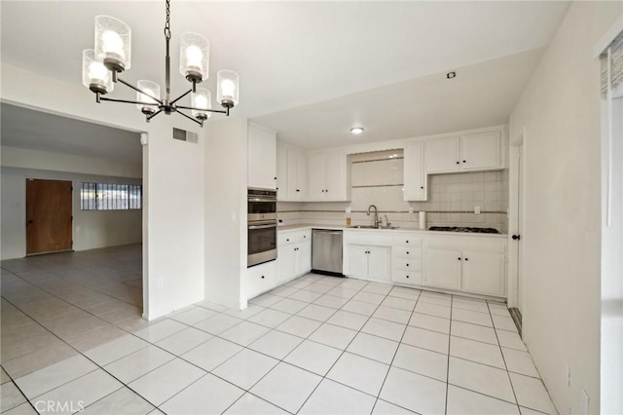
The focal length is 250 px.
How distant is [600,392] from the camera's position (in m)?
1.09

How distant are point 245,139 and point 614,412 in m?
3.52

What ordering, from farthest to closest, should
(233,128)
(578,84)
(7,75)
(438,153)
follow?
(438,153), (233,128), (7,75), (578,84)

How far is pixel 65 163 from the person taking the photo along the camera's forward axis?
6.29 metres

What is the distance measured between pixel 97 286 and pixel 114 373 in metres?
2.85

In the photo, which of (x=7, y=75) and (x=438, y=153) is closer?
(x=7, y=75)

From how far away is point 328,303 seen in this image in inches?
129

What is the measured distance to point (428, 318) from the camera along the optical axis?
113 inches

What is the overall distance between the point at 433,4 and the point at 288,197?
346cm

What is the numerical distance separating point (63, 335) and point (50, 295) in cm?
171

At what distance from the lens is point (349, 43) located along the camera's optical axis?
179 centimetres

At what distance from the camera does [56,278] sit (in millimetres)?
4492

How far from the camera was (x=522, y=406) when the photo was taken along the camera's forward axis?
1.59 meters

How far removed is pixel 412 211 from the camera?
4410 mm

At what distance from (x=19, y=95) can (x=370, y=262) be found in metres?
4.43

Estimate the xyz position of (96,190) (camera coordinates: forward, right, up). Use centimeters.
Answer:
(759, -655, 52)

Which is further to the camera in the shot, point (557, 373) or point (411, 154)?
point (411, 154)

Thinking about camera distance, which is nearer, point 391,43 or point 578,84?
point 578,84

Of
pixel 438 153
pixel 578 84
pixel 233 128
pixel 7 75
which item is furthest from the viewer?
pixel 438 153

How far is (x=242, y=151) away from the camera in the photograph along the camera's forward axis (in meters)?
3.17

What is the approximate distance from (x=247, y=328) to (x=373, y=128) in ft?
9.97

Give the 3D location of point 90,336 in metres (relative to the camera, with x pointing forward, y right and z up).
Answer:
(2.51, -2.23, -1.30)

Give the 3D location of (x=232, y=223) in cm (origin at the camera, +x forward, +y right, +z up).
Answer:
(318, -101, -21)
